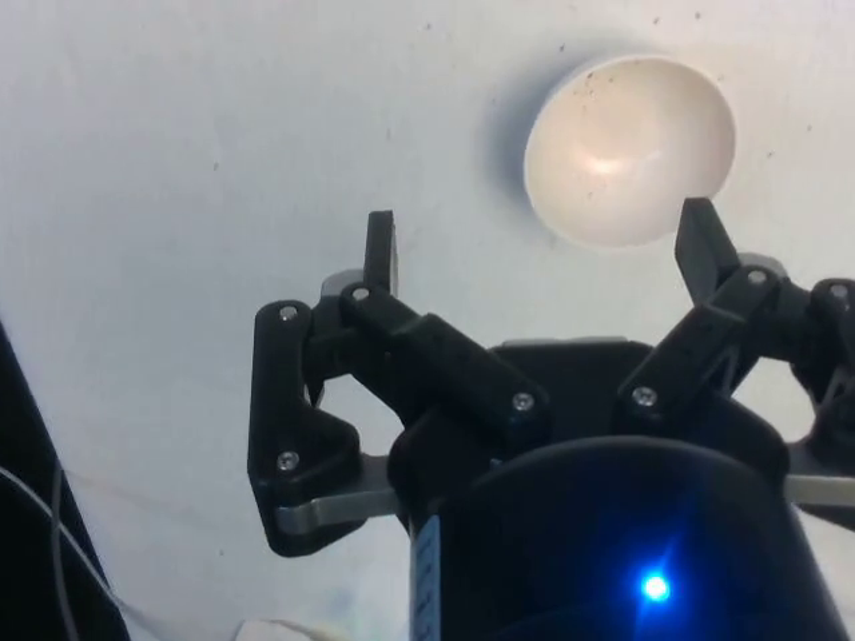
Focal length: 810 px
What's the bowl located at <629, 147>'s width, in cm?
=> Around 12 centimetres across.
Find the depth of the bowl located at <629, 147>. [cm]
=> Around 50 centimetres.
